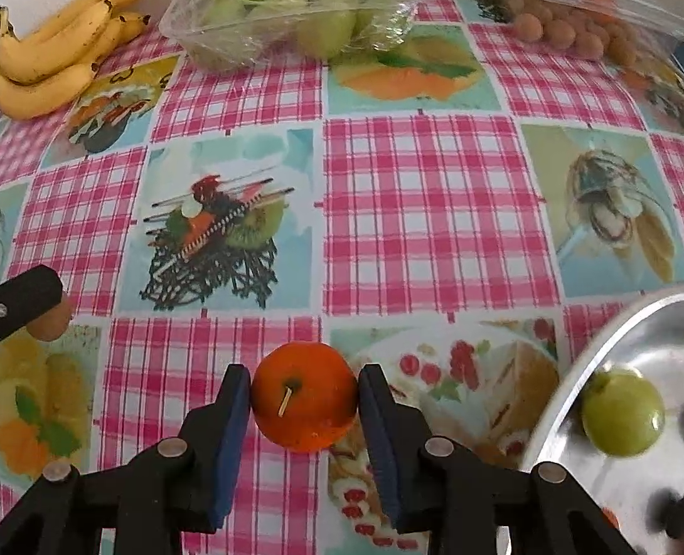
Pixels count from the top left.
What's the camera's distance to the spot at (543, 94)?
9.0 in.
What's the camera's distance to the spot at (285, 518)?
6.1 in.
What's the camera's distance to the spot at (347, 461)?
6.4 in.
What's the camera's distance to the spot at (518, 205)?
7.9 in.
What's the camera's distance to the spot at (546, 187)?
8.0 in.
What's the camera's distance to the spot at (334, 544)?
5.8 in.
